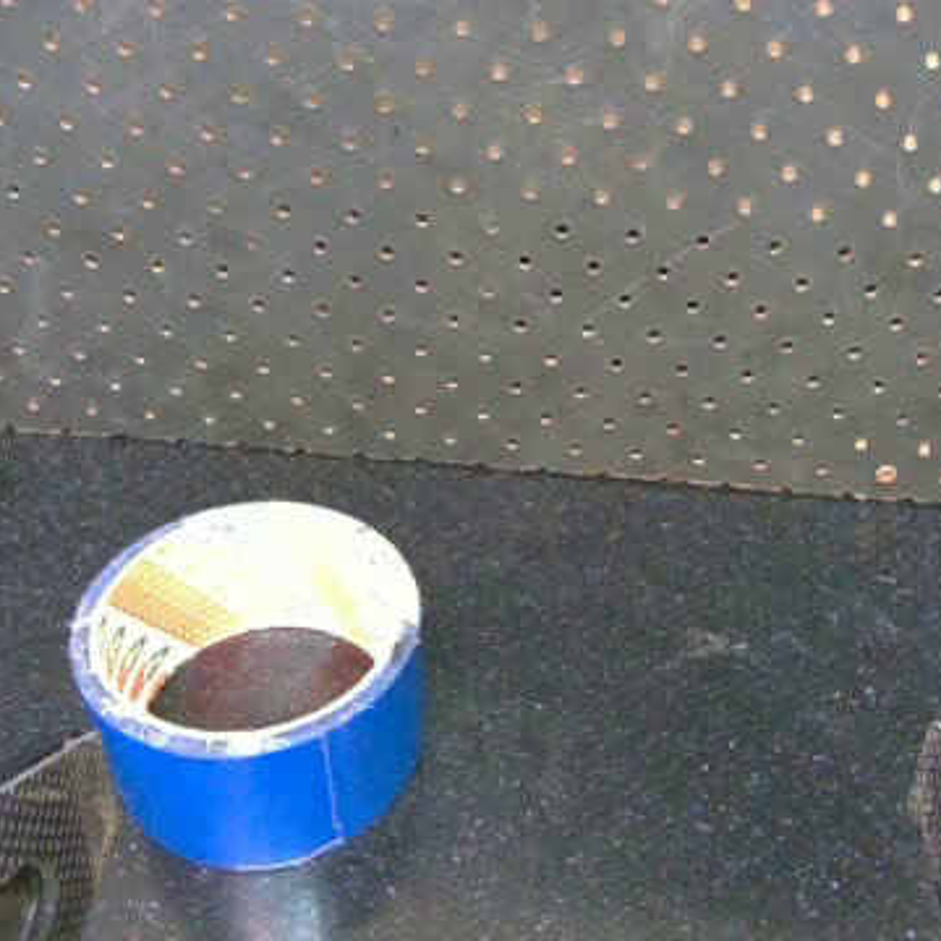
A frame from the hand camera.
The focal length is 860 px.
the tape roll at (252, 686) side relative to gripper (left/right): left
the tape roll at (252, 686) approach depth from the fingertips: 11.4 cm
